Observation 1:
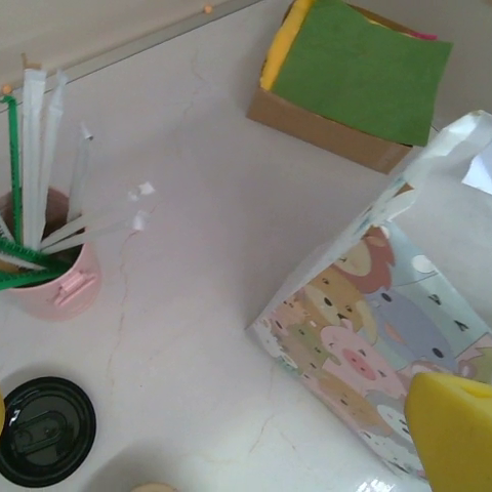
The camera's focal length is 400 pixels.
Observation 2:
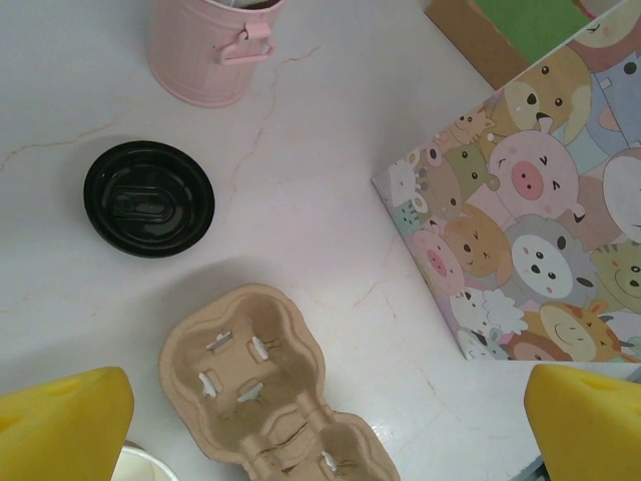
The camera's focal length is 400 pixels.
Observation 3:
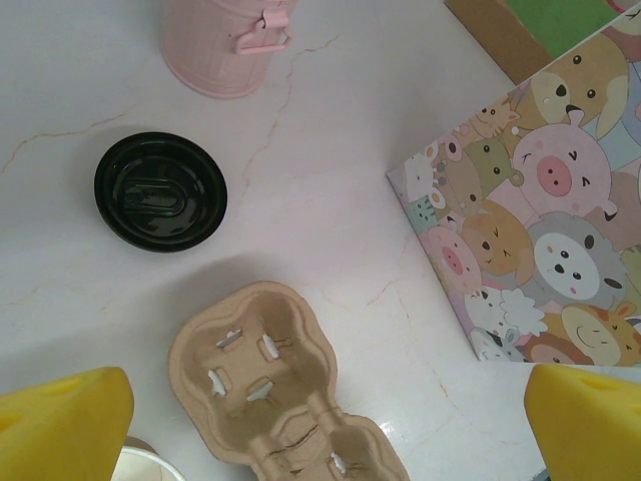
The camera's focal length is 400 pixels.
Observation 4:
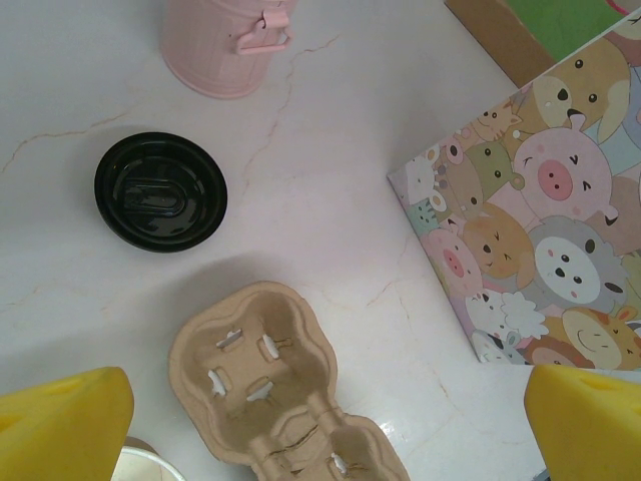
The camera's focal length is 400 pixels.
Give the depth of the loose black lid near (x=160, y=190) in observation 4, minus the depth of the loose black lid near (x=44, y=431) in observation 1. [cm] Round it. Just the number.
-7
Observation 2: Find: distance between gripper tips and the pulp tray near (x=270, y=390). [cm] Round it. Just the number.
22
